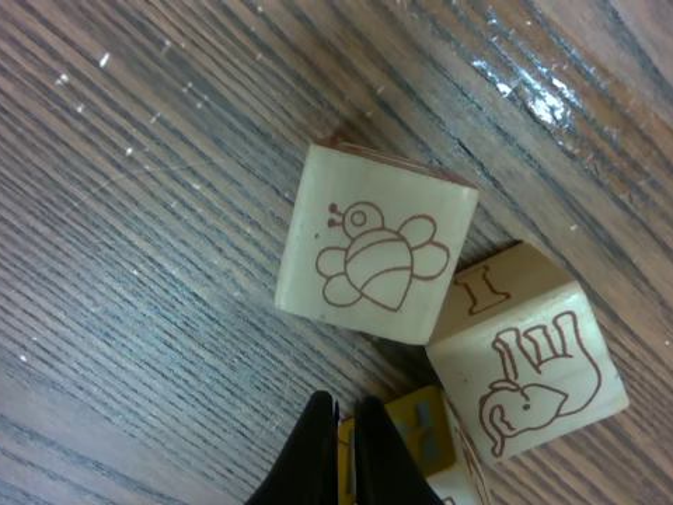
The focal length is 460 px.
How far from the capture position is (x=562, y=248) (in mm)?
107

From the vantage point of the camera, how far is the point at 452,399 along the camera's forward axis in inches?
3.36

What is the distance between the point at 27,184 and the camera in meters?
0.11

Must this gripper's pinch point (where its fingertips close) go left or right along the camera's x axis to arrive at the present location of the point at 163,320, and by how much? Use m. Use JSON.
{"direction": "left", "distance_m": 0.048}

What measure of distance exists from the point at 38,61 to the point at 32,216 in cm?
3.6

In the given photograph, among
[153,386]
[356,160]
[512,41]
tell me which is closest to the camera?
[356,160]

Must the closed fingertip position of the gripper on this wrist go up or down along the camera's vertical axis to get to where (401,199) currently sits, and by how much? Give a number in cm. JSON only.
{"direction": "up", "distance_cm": 4.3}

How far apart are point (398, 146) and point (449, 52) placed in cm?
2.2

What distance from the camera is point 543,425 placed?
0.09 metres

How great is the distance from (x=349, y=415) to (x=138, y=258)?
0.07 meters

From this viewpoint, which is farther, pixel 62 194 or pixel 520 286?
pixel 62 194

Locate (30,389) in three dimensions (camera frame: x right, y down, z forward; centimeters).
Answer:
(-8.3, 3.7, 12.7)

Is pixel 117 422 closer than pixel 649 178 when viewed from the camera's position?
No

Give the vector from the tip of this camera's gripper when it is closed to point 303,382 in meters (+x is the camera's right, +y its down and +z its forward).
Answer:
(-0.013, 0.000, 0.026)

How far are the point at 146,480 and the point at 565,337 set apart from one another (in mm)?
121

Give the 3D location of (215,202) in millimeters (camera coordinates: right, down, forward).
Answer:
(-28, -12, 109)

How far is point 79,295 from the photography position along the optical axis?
0.12 meters

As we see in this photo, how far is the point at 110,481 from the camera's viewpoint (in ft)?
0.44

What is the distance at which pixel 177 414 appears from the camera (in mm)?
126

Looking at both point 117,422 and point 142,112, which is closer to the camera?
point 142,112

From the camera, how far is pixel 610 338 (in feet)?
0.37

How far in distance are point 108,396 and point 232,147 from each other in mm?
76

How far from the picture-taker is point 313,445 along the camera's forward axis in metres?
0.07

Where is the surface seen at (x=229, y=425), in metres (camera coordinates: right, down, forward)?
(-0.029, 0.048, 0.126)

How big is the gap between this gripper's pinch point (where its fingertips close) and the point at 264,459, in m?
0.05

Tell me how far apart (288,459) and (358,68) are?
78 mm

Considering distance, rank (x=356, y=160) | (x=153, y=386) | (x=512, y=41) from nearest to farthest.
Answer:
(x=356, y=160) → (x=512, y=41) → (x=153, y=386)
